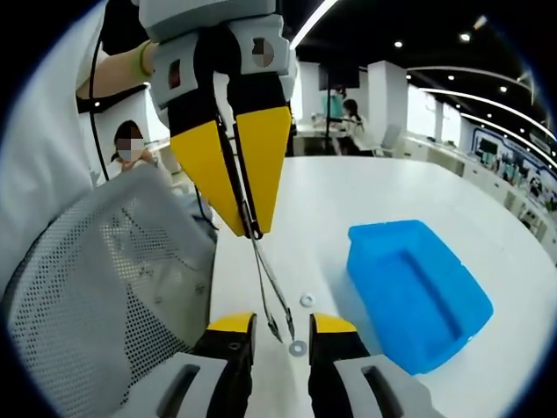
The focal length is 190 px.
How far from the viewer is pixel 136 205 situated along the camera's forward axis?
0.17m

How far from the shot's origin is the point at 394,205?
0.35m

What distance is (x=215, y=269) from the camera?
8.53 inches

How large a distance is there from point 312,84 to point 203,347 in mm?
4736

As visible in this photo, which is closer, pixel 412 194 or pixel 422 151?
pixel 412 194

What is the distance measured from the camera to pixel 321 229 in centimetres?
28.4

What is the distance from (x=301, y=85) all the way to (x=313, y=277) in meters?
4.57

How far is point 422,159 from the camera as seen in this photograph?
226.9cm

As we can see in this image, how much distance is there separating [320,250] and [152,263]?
0.682 ft

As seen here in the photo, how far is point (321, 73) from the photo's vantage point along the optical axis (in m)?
1.58

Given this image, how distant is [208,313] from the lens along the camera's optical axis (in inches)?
6.93

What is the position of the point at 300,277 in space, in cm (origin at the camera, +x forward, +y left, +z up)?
(20.2, -2.5, -7.9)

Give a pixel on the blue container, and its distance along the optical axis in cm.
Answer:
(409,289), 16.3 cm

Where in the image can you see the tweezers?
(277,286)

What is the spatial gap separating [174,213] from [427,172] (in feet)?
2.99

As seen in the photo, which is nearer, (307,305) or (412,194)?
(307,305)

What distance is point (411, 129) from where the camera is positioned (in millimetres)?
3832

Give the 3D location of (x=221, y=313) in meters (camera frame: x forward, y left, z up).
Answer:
(0.160, 0.058, -0.105)

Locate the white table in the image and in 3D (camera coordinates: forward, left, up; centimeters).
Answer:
(297, 202), at (36.9, -3.8, 1.3)
